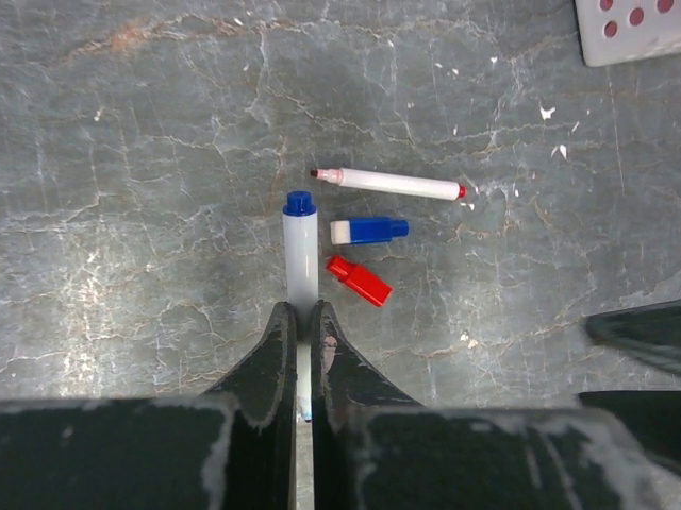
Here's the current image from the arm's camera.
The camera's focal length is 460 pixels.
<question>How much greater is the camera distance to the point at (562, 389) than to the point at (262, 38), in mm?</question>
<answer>73 mm</answer>
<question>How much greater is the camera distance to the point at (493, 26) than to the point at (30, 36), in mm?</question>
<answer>76 mm</answer>
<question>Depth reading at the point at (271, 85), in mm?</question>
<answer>224 mm</answer>
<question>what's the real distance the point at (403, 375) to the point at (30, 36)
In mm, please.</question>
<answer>242 mm</answer>
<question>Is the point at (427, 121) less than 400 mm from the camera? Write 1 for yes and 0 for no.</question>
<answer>1</answer>
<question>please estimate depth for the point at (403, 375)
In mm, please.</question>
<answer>256 mm</answer>
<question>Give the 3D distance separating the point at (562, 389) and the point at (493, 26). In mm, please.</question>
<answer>222 mm</answer>
